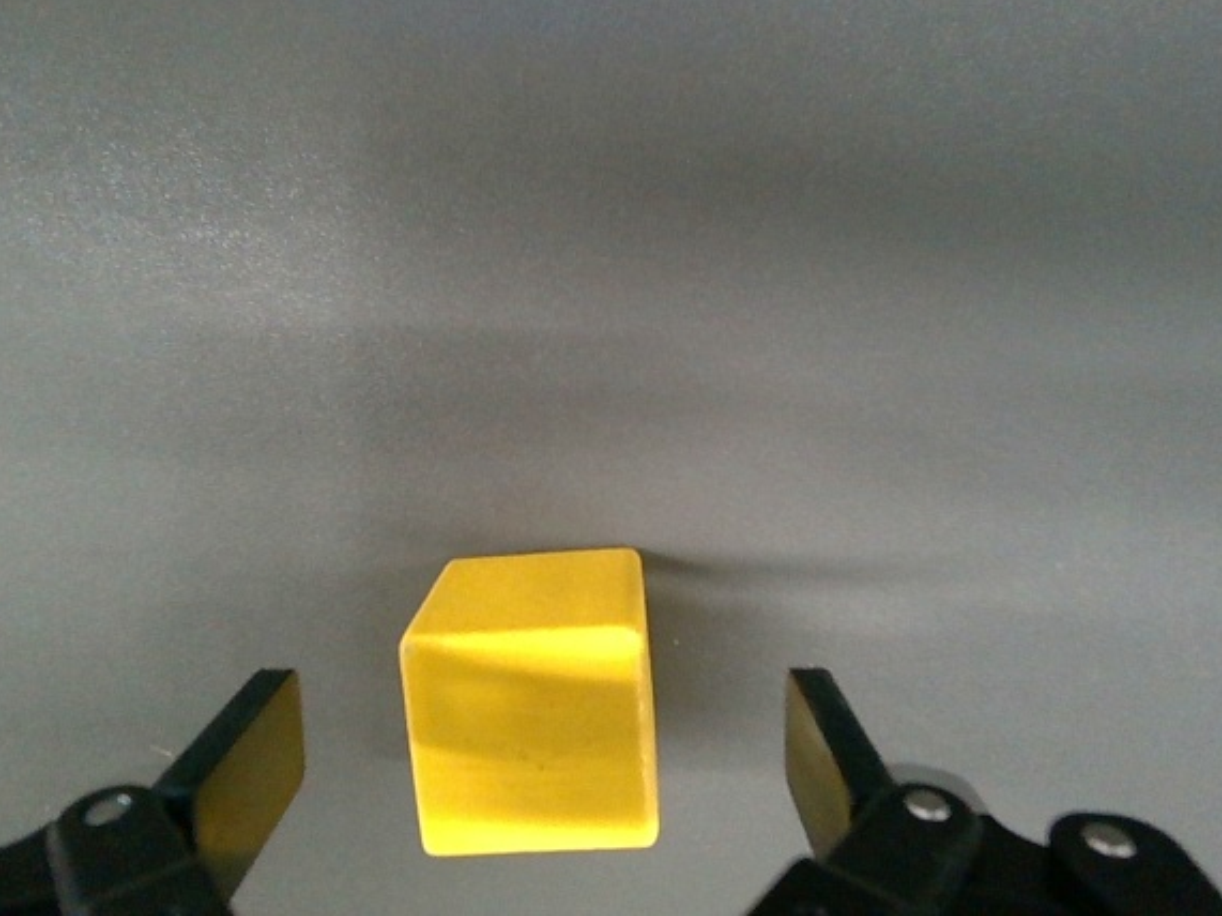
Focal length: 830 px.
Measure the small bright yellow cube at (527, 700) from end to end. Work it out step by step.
Real size ≈ 6.2 cm
Endpoints: (518, 557), (537, 849)
Apparent size = √((537 - 518)² + (849 - 557)²) = 293 px
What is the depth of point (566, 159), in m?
0.193
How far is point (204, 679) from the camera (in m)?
0.217
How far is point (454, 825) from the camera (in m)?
0.162
